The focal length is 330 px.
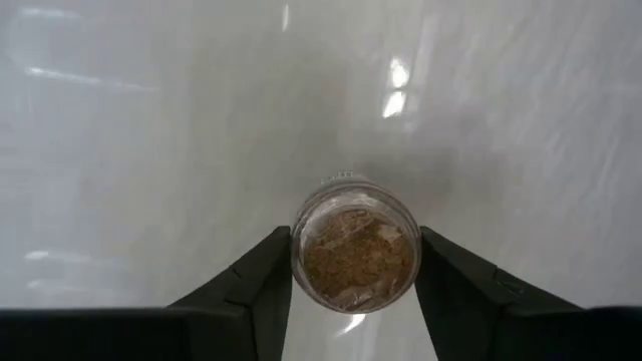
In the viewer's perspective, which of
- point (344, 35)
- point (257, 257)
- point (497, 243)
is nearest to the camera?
point (257, 257)

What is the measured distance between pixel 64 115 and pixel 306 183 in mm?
116

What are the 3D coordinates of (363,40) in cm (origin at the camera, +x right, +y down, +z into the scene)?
(1.7, -6.1, 13.8)

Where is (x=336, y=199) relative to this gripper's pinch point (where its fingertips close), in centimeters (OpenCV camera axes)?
(-0.7, -1.5, -1.8)

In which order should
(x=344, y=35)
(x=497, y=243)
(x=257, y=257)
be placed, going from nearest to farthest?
(x=257, y=257)
(x=344, y=35)
(x=497, y=243)

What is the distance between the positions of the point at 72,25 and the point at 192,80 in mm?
55

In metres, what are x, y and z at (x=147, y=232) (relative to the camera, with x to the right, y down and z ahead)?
(-0.088, 0.024, 0.162)

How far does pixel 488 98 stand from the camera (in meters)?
0.143

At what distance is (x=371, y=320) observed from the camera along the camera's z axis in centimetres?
17.1

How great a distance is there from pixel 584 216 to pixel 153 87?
0.211 meters

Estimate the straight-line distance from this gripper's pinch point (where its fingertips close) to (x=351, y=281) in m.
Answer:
0.021

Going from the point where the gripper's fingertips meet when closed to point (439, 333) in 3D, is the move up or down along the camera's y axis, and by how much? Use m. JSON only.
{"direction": "down", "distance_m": 0.020}

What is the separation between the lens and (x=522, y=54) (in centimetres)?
13.8

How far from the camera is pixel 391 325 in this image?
172mm

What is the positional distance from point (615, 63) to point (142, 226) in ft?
0.751

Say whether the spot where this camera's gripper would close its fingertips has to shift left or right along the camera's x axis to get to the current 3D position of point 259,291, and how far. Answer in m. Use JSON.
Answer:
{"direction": "left", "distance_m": 0.023}

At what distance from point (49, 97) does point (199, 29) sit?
0.253 feet

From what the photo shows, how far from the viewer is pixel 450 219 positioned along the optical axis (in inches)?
6.17

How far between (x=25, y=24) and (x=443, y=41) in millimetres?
181

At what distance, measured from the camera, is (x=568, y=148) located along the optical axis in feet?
0.483

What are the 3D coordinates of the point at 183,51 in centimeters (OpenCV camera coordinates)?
(-6.1, -5.8, 14.1)

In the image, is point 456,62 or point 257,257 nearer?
point 257,257

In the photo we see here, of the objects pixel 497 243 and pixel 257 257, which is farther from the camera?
pixel 497 243

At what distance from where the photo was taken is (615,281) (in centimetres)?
16.3

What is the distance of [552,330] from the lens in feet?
0.155

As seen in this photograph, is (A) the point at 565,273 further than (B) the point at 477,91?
Yes

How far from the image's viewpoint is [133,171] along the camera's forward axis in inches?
6.08
